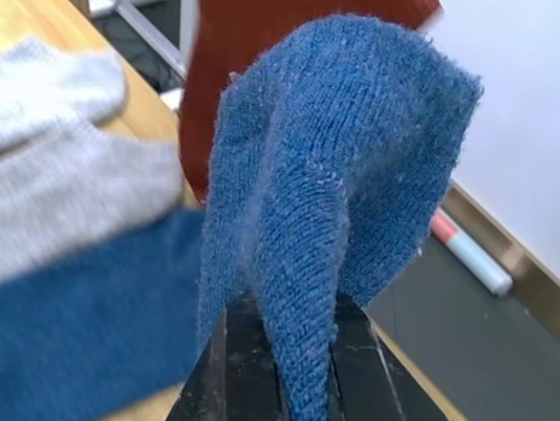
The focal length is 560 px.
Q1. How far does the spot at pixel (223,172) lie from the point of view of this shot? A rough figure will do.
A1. 12 cm, roughly.

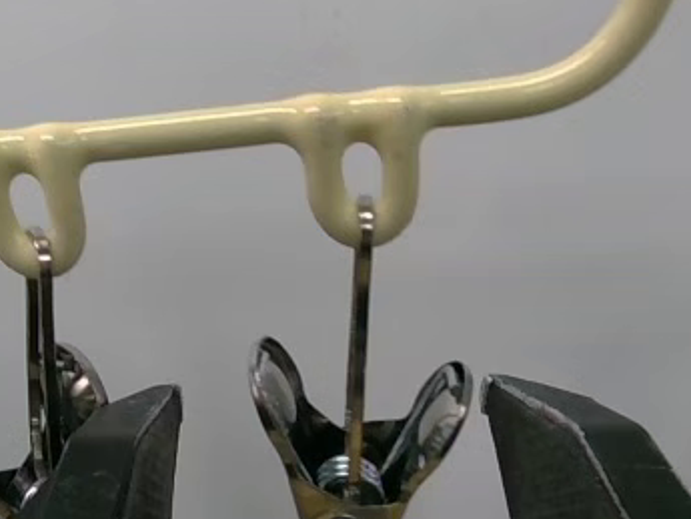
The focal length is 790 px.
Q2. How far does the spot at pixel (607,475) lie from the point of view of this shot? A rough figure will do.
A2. 7 cm, roughly.

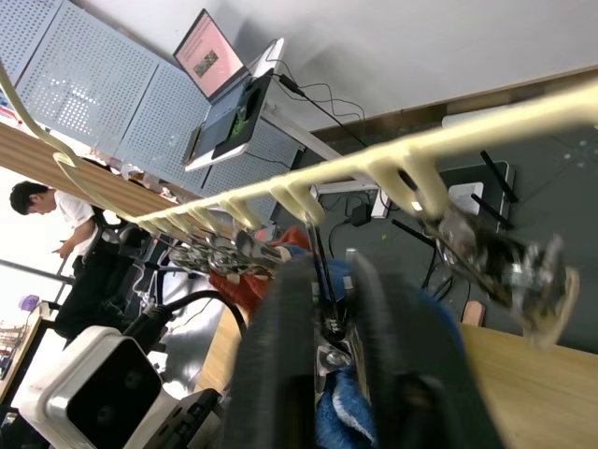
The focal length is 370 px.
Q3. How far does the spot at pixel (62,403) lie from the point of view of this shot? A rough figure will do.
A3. 15 cm, roughly.

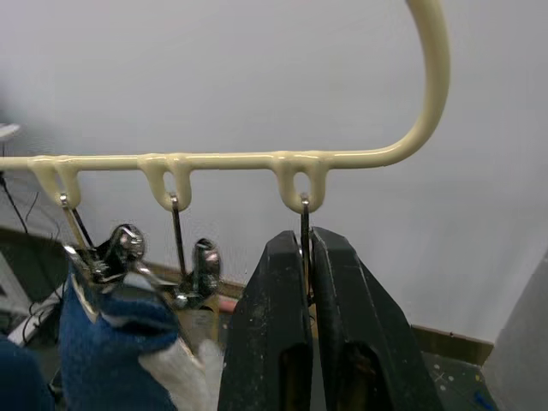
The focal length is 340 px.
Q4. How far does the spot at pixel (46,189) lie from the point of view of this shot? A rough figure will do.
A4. 13 cm, roughly.

